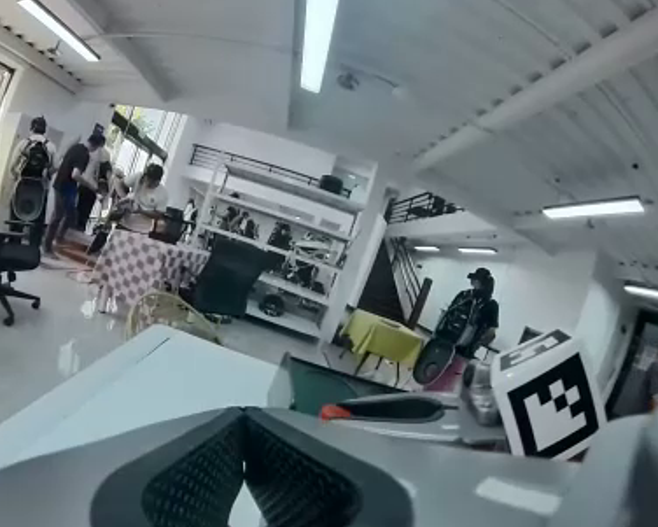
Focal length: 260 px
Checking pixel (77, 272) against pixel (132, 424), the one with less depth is pixel (132, 424).
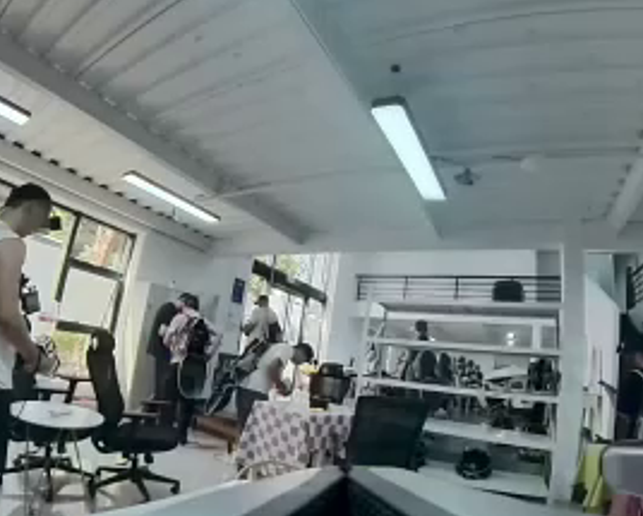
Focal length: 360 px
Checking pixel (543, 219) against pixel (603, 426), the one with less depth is pixel (543, 219).
